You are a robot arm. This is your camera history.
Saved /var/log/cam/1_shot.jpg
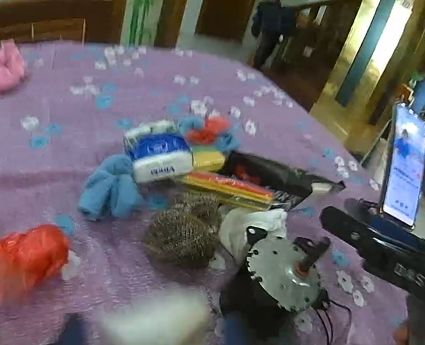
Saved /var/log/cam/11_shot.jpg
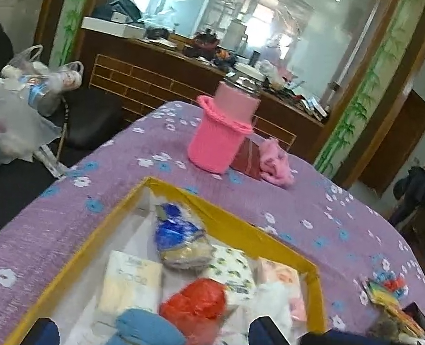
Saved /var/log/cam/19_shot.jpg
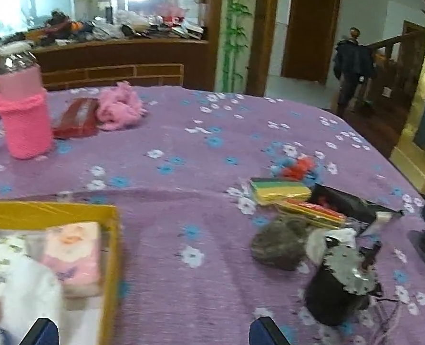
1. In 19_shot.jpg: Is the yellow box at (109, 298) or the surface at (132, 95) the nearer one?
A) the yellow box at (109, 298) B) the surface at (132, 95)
A)
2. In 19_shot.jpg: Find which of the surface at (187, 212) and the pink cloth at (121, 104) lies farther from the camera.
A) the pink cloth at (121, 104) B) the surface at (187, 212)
A)
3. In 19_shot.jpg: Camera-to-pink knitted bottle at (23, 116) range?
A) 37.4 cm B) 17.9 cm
A)
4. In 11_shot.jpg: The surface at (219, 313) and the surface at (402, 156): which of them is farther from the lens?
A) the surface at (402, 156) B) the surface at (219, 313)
A)
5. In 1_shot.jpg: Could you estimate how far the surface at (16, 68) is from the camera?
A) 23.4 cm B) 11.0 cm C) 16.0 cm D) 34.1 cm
D)
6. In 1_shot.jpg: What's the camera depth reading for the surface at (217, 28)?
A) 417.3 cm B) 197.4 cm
A)
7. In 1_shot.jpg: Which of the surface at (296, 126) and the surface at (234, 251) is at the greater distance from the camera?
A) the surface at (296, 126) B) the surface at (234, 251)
A)
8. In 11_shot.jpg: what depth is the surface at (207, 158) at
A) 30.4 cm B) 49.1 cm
B)
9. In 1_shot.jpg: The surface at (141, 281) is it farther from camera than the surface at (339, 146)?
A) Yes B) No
B)
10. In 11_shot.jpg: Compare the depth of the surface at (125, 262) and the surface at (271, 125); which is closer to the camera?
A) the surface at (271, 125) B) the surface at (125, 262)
B)
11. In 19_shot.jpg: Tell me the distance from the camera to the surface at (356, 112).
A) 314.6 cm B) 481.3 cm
A)
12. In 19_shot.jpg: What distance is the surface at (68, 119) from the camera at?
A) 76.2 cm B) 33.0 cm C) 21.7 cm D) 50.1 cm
D)
